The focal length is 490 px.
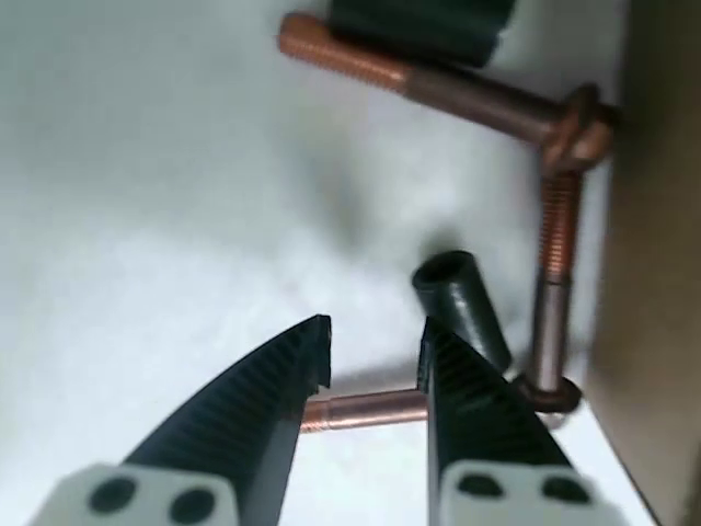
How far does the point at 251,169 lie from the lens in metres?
0.13

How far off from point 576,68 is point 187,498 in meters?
0.12

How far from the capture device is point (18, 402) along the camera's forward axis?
0.521 feet

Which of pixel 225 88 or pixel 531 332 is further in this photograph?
pixel 531 332

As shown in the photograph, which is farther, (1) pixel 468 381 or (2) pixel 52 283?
(2) pixel 52 283

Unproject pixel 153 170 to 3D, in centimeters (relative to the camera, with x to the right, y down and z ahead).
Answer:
(-5.3, -2.4, 12.6)

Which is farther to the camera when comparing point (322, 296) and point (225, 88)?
point (322, 296)

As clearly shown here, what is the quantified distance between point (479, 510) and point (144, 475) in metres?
0.05

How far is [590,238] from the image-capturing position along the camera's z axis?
13.3cm

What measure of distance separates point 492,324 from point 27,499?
17.7cm

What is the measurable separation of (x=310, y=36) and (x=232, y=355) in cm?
9.4

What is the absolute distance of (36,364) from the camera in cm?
15.2

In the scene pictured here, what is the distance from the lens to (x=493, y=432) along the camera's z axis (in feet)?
0.29

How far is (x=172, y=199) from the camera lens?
129 mm

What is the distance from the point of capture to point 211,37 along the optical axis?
0.368ft

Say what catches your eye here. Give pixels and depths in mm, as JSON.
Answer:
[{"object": "bolt", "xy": [362, 409], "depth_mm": 149}, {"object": "cardboard box", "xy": [657, 275], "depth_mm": 110}, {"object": "sleeve", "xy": [460, 297], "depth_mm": 128}]

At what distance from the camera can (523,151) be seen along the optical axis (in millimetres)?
123

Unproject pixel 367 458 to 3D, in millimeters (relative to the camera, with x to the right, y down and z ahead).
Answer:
(2, 67, 169)
